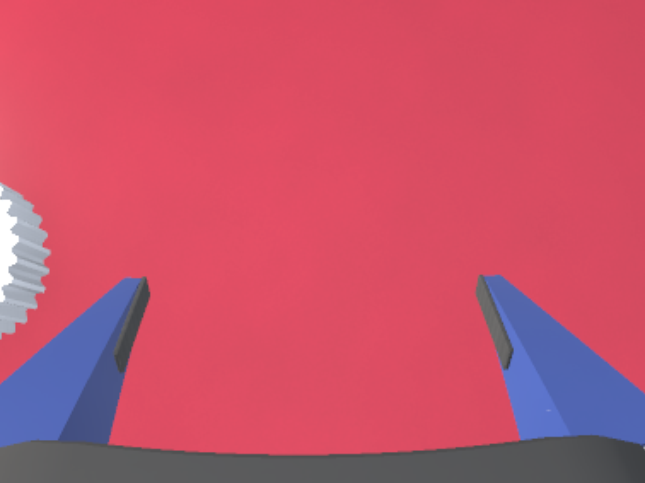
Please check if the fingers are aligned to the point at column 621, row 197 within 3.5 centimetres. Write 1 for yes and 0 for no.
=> 0
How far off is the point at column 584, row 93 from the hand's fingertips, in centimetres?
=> 9.1 centimetres
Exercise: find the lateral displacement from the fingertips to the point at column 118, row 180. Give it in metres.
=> 0.050 metres left
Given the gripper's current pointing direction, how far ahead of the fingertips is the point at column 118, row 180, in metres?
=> 0.038 metres
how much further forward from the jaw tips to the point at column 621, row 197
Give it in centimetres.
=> 2.6 centimetres
